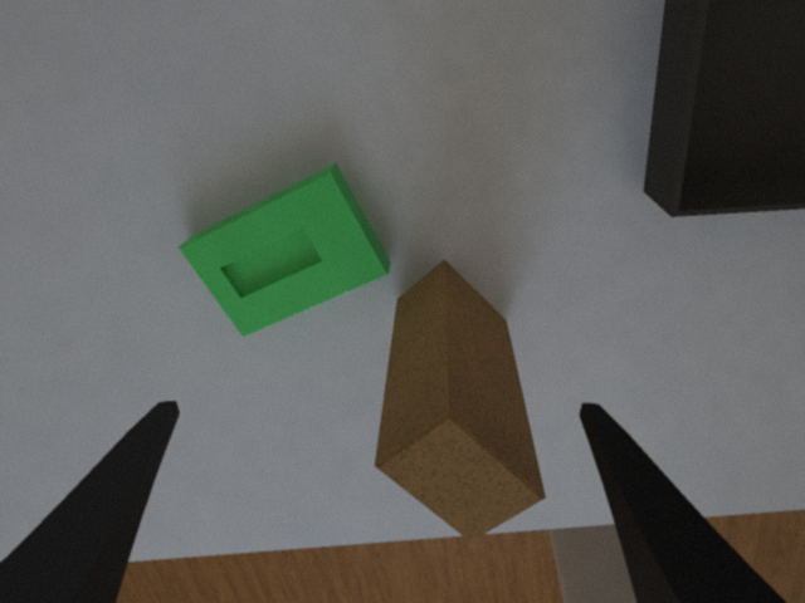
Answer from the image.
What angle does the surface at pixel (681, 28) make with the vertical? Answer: About 0°
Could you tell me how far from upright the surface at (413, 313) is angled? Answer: About 0°
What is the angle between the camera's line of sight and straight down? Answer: About 28°
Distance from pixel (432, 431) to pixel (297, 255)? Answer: About 10 cm
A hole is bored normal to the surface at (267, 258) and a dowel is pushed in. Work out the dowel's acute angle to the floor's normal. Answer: About 0°
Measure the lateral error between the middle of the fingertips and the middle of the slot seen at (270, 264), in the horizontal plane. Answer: About 5 cm
